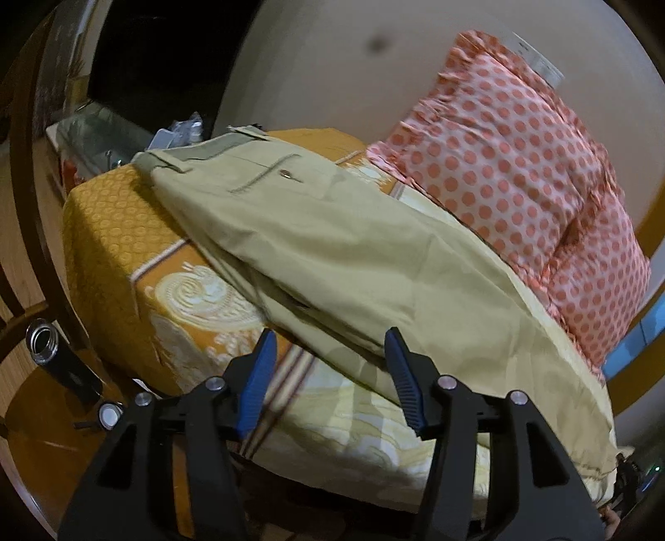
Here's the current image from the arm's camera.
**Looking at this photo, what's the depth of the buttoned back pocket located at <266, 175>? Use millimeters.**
190 mm.

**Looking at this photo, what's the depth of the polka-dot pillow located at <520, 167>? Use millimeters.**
349 mm.

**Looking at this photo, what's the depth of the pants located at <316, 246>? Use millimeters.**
154 mm.

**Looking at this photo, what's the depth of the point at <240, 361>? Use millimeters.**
89 mm.

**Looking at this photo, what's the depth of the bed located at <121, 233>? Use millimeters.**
115 mm.

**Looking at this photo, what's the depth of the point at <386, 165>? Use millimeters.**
435 mm.

